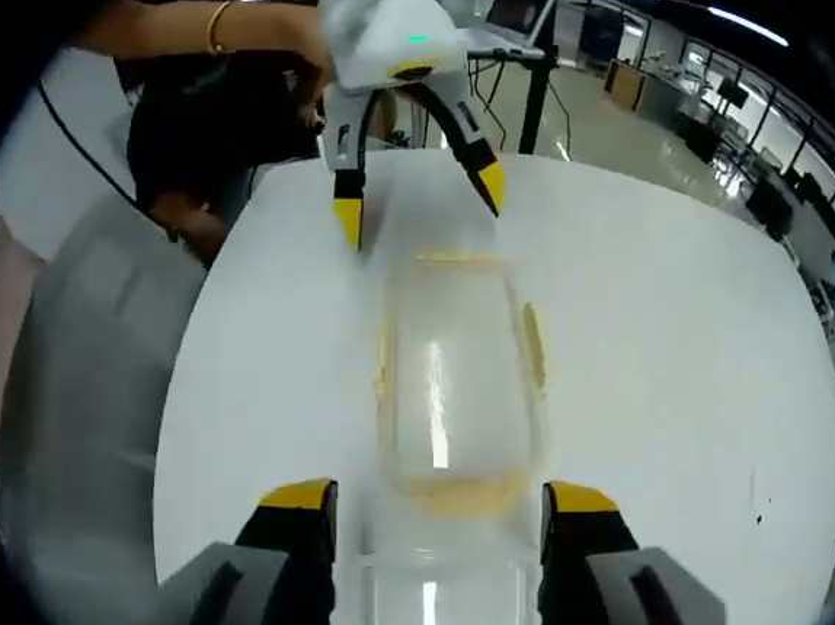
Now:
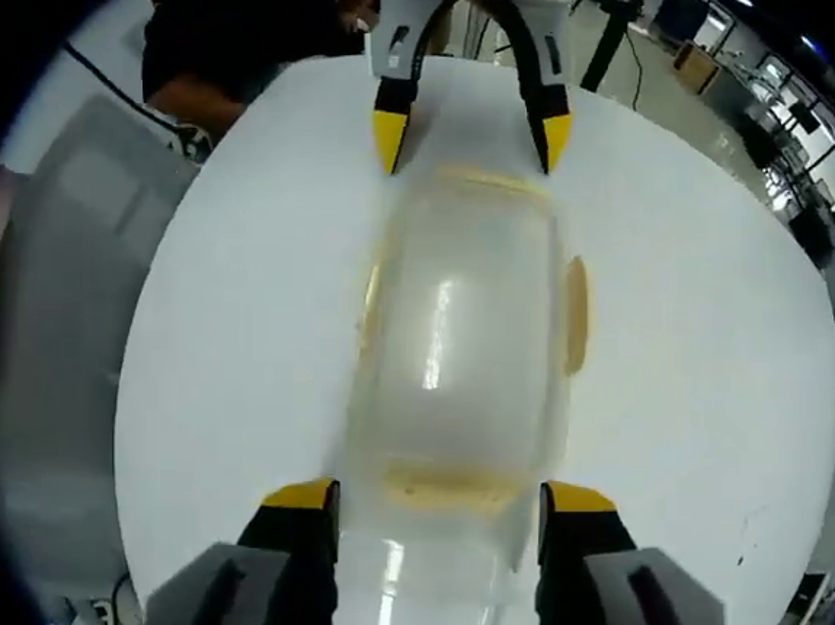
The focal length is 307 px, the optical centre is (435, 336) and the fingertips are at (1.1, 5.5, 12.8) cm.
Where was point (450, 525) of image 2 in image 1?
[470, 517]
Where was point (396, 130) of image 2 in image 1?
[354, 212]
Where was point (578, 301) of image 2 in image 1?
[536, 337]
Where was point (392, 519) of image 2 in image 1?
[420, 519]
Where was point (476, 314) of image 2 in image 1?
[460, 362]
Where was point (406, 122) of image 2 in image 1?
[361, 206]
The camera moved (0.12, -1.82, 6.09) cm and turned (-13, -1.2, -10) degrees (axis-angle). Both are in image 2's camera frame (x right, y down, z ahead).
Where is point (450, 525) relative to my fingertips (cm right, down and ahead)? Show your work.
Same point in image 1: (470, 517)
Lens distortion: significant, but it mostly cancels in the depth
Without the rotation = (470, 517) rotated by (13, 1.2, 10) degrees = (450, 437)
Shift in y = 437 - 525 = -88 px
Pixels from centre = 437 - 336 = 101 px
Depth = (focal length * move down - pixels from centre * move ahead) / shift = (307 * (-1.82) - 101 * 6.09) / (-88) = (-558.74 - 615.09) / (-88) = -1173.83 / (-88) = 13.3 cm
Right of the camera ≈ 0.7 cm
Down from the camera ≈ 9.5 cm
From the fingertips = (right, down, depth) - fingertips = (0.7, 9.5, 13.3) - (1.1, 5.5, 12.8) = (-0.4, 4.0, 0.5) cm
Would closing now pinch that exact spot? no
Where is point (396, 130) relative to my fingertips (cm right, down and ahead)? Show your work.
Same point in image 1: (354, 212)
Lens distortion: too large to triangulate
Estimated depth ≈ 15.3 cm
Right of the camera ≈ -2.4 cm
Down from the camera ≈ -12.5 cm
From the fingertips = (right, down, depth) - fingertips = (-2.4, -12.5, 15.3) - (1.1, 5.5, 12.8) = (-3.5, -18.0, 2.5) cm
Would closing now pinch that exact spot? no
